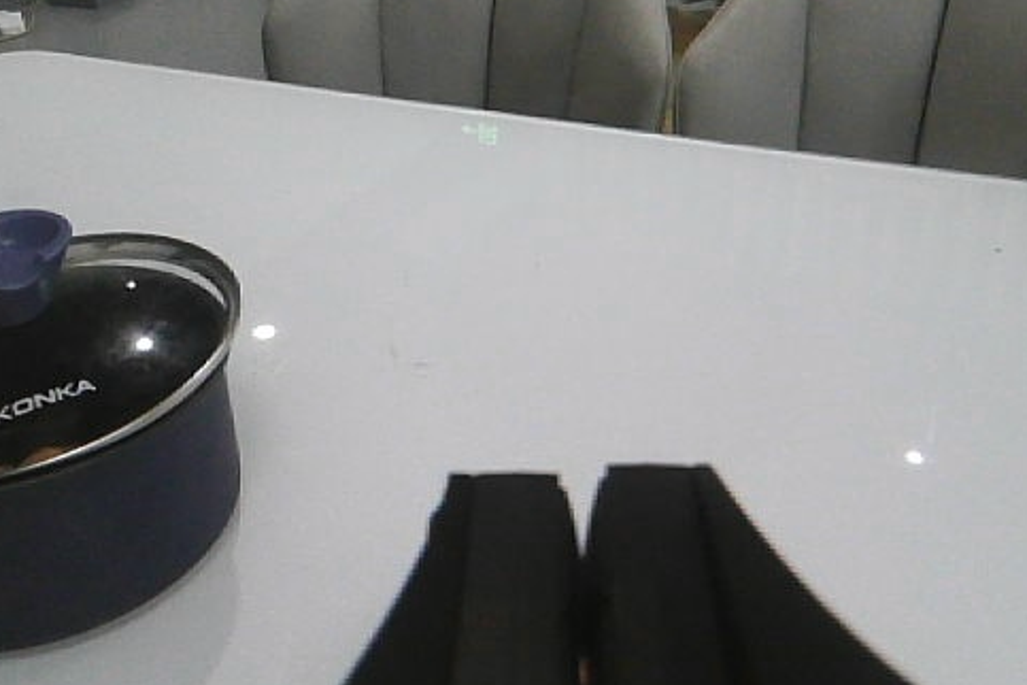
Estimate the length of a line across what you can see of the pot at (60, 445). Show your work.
Physical size ≈ 16.5 cm
Edge pixels: (61, 218), (61, 637)
Apparent size = 637 - 218 = 419 px
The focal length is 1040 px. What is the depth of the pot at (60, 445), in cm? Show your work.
Distance from the camera = focal length × physical size / apparent size = 1040 × 16.5 / 419 = 41.0 cm
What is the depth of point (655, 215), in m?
0.761
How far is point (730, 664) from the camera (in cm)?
8.4
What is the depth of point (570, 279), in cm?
67.8
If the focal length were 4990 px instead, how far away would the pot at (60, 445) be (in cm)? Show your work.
Distance from the camera = focal length × physical size / apparent size = 4990 × 16.5 / 419 = 196.5 cm
